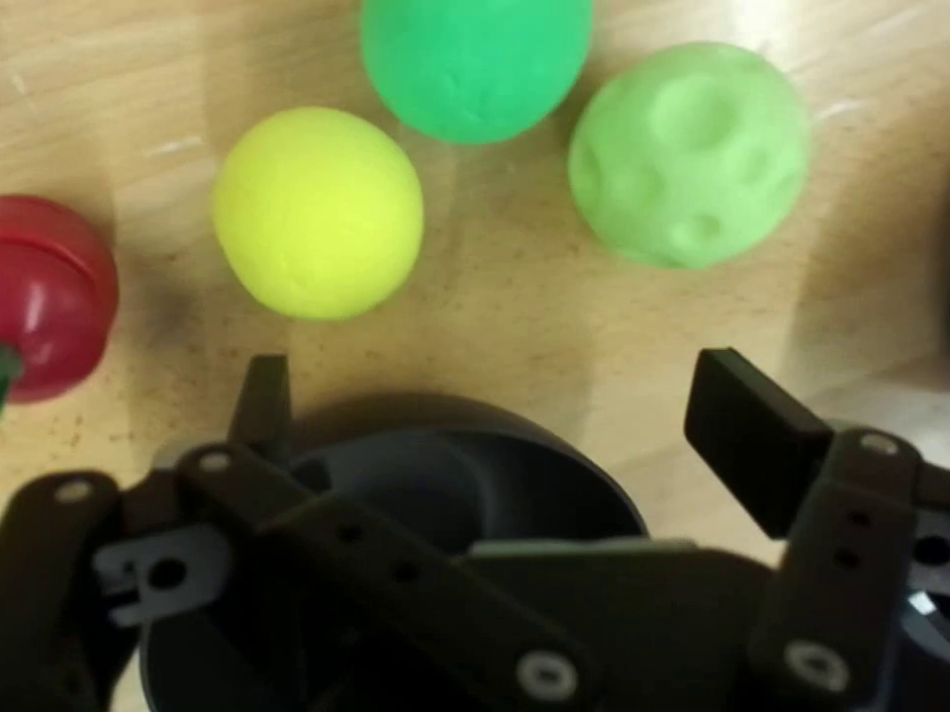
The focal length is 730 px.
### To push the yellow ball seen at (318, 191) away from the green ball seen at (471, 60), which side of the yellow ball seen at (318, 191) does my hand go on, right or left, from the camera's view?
Right.

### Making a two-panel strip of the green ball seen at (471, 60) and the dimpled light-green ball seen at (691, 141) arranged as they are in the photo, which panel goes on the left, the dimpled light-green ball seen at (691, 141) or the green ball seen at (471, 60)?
The green ball.

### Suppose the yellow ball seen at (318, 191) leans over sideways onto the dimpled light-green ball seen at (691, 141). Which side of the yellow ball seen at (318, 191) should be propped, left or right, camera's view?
Right.

